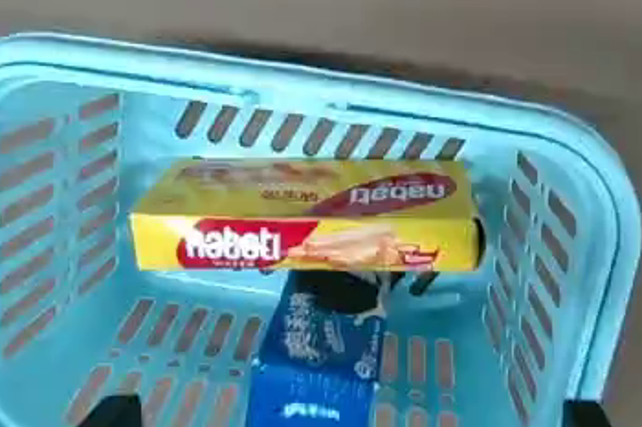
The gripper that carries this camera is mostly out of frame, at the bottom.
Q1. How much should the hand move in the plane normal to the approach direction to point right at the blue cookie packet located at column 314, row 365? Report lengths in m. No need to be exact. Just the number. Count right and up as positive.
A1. [-0.03, -0.06]

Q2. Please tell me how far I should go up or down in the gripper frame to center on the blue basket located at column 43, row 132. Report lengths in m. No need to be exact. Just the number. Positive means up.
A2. 0.05

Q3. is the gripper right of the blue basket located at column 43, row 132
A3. yes

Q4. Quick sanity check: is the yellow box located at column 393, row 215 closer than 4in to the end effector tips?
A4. no

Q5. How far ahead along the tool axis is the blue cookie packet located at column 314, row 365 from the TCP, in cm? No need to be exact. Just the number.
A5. 18

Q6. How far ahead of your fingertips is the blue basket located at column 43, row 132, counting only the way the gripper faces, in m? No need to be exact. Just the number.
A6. 0.23

